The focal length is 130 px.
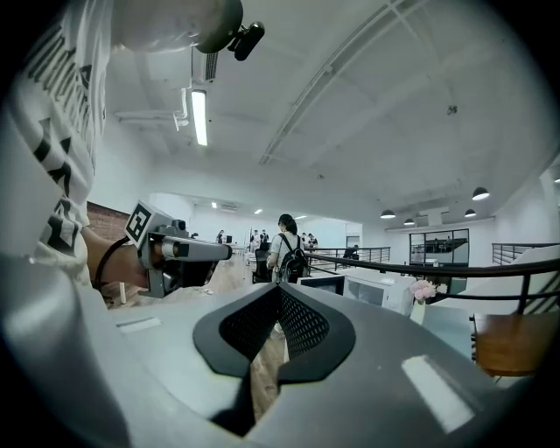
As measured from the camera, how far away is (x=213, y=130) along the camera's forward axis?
2452mm

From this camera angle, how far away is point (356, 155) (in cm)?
314.4

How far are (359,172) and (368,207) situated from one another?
214.8cm

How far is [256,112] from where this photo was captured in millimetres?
2071

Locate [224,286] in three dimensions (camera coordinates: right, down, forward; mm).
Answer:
(-1416, 1640, 2980)

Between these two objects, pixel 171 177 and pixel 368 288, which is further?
pixel 171 177

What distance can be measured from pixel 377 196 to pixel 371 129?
12.389 feet

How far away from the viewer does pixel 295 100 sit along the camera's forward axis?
1.786 meters

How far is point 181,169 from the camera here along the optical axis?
9.563 ft

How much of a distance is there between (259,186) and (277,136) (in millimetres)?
1519

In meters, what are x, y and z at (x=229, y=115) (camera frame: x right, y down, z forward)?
(-1.004, -2.067, 2.099)

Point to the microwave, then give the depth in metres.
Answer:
(377, 289), 0.664 metres

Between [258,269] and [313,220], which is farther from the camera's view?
[313,220]

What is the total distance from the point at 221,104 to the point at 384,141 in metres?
3.594

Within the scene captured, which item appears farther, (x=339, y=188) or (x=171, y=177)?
(x=339, y=188)

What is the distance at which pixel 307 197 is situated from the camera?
423.5cm

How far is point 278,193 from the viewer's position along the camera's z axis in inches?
153.32

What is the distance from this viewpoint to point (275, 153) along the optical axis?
339.4 centimetres
